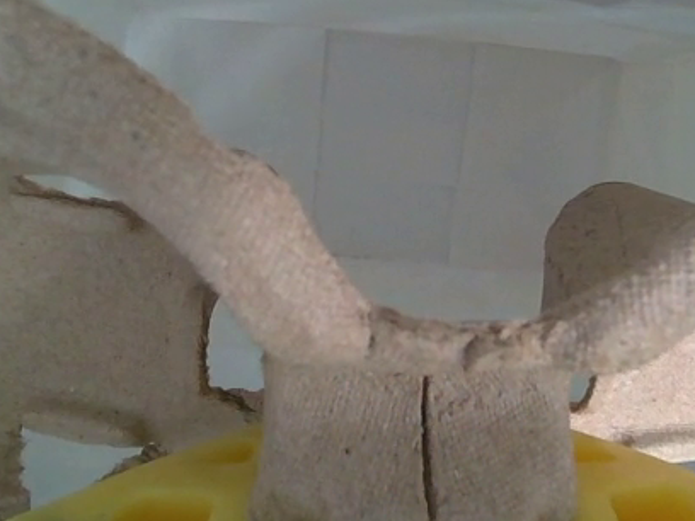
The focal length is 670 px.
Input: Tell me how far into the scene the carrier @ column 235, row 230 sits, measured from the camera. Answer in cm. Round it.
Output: Around 6 centimeters.
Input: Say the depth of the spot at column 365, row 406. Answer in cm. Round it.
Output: Somewhere near 7 centimeters.
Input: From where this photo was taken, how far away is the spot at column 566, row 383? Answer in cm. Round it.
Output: 7 centimeters, roughly.
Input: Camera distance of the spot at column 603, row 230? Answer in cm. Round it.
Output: 9 centimeters or so.
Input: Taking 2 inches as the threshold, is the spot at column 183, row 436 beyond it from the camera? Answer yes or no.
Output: Yes.
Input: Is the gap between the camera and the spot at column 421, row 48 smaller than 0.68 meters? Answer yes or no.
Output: Yes.
